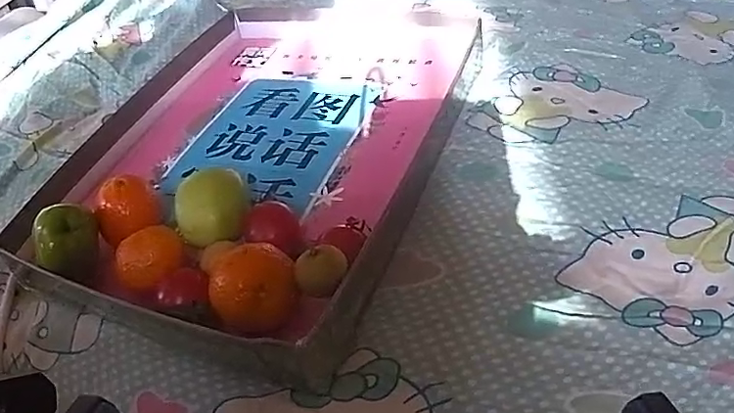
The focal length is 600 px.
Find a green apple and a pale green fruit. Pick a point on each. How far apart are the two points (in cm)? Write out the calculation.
Green apple: pixel (65, 239), depth ≈ 28.0 cm
Pale green fruit: pixel (208, 205), depth ≈ 29.7 cm
Offset across the image ≈ 7.7 cm
Depth offset = 29.7 − 28.0 = 1.7 cm
Straight-line distance = √(offset across the image² + depth offset²) = √(7.7² + 1.7²) = 7.9 cm
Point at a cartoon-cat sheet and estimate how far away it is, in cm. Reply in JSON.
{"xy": [725, 227], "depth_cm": 28.5}
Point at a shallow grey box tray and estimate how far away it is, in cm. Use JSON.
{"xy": [144, 319], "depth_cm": 26.3}
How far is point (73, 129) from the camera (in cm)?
43.8
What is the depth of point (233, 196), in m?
0.304
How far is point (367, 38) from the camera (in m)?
0.458
